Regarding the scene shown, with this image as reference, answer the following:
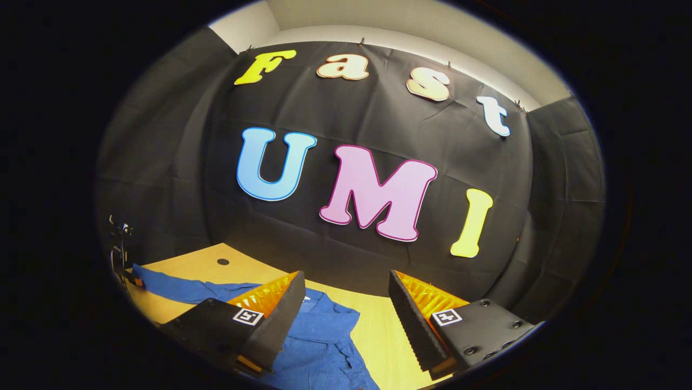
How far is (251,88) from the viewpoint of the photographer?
542 mm

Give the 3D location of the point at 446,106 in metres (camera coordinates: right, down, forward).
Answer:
(0.436, -0.461, 0.552)

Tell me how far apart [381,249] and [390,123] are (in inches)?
20.79

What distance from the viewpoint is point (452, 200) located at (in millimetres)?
562

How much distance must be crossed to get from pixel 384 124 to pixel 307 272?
2.406ft

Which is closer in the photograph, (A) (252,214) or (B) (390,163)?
(B) (390,163)

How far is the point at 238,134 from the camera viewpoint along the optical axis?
57.3 cm

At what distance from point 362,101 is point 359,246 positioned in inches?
24.95

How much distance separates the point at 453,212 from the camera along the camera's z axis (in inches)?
22.17

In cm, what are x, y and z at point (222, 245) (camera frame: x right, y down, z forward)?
(-63.9, 26.5, 68.1)

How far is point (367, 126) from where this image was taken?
1.895 feet

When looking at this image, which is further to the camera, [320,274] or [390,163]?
[320,274]

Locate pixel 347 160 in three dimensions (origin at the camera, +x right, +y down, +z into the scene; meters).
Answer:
(0.002, -0.155, 0.586)

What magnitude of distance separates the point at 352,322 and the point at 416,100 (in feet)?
3.192

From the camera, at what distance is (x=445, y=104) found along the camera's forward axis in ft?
1.811

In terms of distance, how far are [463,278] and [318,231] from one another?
0.690 metres

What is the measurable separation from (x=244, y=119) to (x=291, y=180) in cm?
38.5

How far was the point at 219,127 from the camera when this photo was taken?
1.876 ft

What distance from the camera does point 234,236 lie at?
666 mm

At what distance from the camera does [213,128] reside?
571mm
